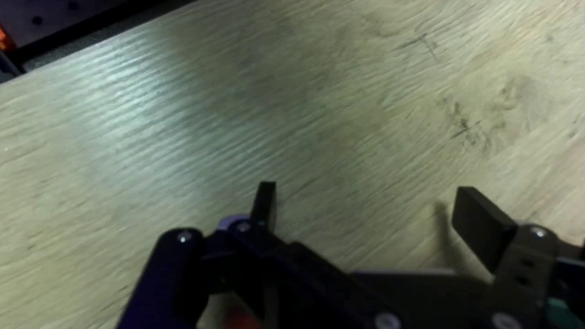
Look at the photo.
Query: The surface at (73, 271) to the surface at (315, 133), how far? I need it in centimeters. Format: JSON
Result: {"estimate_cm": 12.8}
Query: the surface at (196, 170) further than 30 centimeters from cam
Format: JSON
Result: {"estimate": false}
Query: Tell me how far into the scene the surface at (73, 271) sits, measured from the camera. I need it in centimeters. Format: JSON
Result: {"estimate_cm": 14.6}
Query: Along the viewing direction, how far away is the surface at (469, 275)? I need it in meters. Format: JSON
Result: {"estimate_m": 0.178}
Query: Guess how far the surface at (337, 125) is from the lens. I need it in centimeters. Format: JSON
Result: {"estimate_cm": 17.9}
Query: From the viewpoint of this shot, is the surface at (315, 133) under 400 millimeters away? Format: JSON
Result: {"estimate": true}
